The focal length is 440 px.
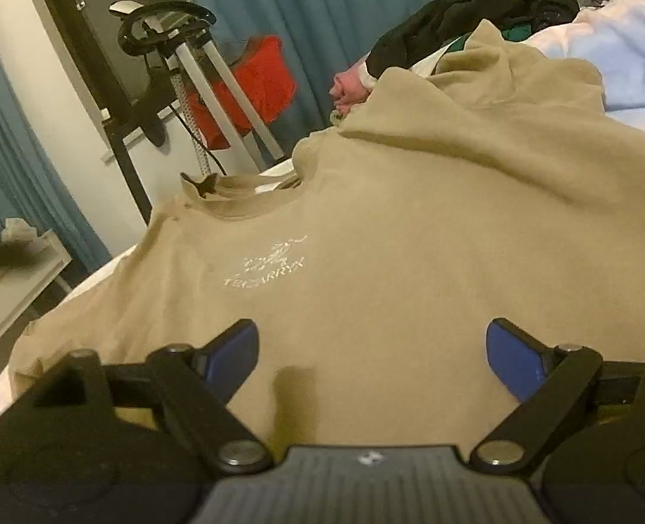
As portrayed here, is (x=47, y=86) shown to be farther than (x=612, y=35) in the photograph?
Yes

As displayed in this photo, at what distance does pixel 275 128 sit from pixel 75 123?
3.056 feet

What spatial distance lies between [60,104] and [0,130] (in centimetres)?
32.8

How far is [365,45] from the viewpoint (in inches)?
54.19

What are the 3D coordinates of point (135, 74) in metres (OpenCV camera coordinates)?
(-0.798, -0.754, 1.601)

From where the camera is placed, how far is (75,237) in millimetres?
1700

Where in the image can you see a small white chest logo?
(270, 268)

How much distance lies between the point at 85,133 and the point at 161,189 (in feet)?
1.406

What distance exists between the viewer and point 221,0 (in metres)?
1.292

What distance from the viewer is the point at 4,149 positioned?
1533 mm

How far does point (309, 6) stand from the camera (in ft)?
4.315

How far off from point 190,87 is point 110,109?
86.2 cm

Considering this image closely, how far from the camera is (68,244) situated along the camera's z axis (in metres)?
1.711

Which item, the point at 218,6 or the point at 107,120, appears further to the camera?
the point at 218,6

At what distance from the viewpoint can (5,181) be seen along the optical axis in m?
1.585

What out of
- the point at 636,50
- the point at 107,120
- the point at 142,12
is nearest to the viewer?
the point at 636,50

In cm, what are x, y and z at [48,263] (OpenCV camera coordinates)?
(-111.2, 2.8, 153.7)

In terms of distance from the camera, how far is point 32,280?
55.80 inches
